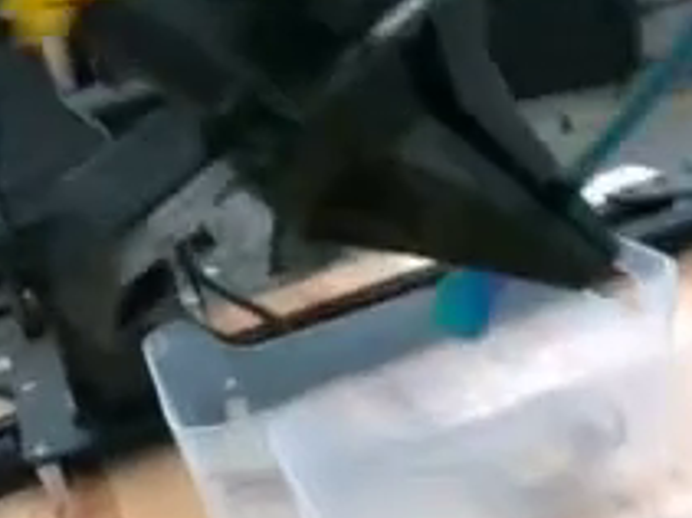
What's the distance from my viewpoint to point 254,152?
Roughly 26.7cm.
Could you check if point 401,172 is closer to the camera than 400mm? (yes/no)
Yes.
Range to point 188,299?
Roughly 58.1cm.
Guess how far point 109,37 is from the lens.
Roughly 28.7cm.
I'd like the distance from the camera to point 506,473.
Roughly 44.8cm.
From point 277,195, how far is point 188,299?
Roughly 31.3cm.
